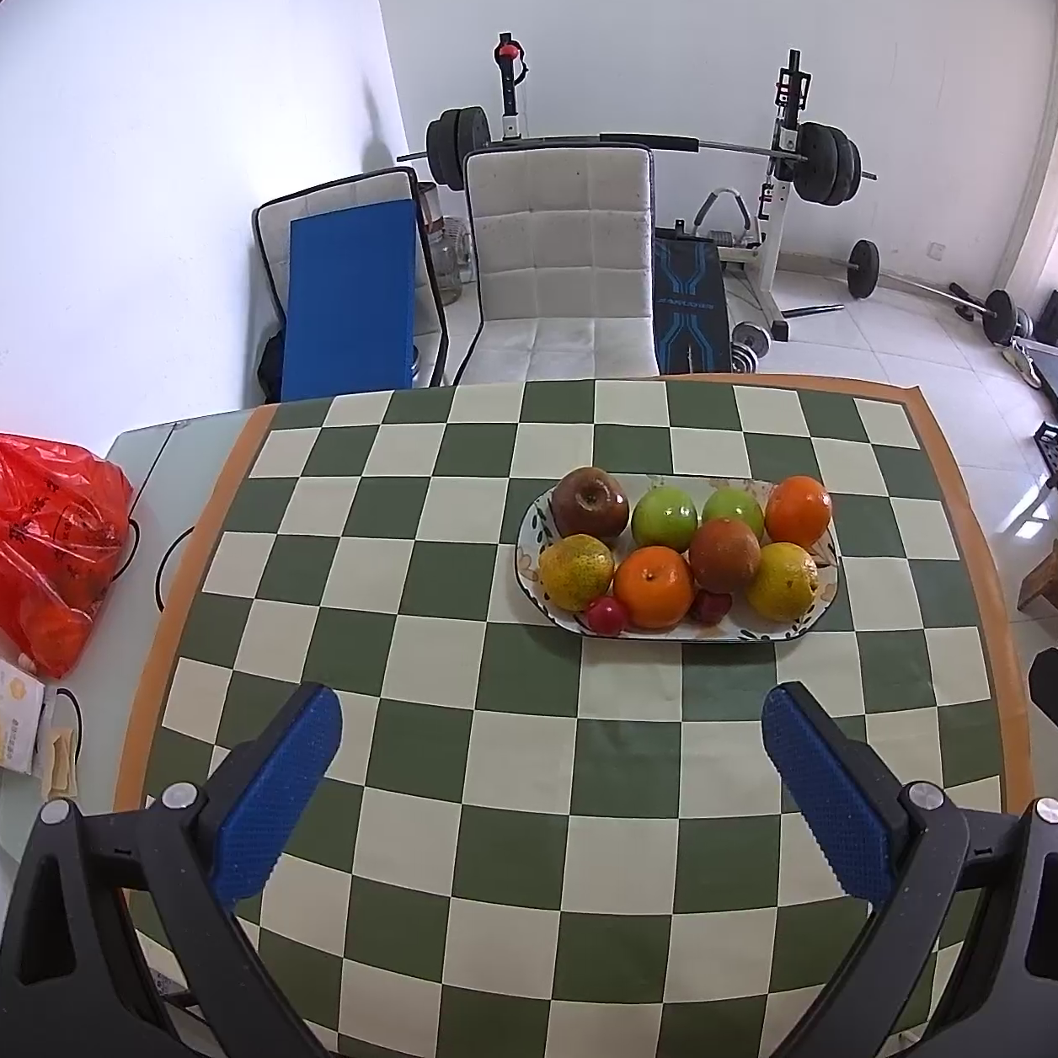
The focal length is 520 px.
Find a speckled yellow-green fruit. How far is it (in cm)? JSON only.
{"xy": [575, 565], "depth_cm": 36.8}
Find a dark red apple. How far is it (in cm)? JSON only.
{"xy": [589, 504], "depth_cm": 39.9}
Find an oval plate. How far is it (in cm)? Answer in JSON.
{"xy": [744, 626], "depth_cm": 38.2}
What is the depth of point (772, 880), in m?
0.287
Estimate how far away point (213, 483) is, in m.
0.533
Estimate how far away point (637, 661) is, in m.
0.391
